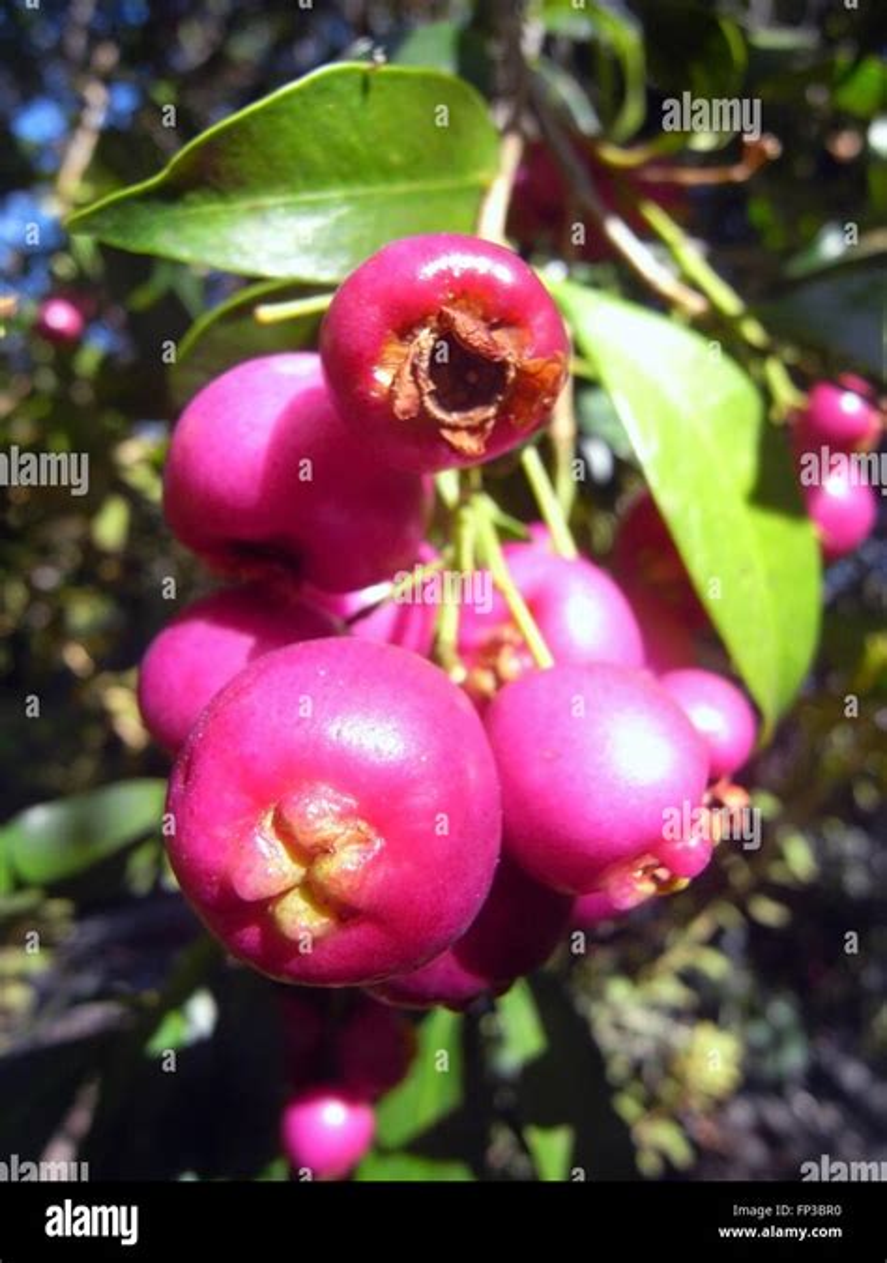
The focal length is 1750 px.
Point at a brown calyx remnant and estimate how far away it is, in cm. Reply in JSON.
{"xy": [468, 377], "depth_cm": 11.3}
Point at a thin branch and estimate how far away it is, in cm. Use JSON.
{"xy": [612, 217], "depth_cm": 15.7}
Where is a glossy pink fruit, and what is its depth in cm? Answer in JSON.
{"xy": [337, 814], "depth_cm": 10.3}
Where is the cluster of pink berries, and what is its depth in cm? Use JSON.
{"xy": [358, 693], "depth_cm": 10.5}
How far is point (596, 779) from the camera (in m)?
0.11
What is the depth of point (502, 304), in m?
0.11
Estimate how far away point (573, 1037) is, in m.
0.20
